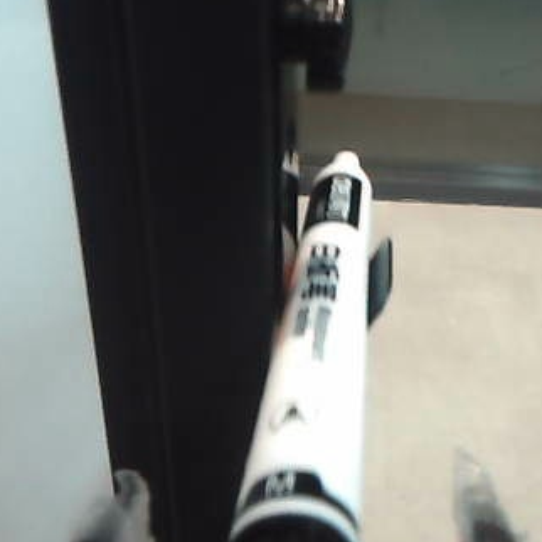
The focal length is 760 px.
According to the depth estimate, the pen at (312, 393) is 11 cm from the camera.
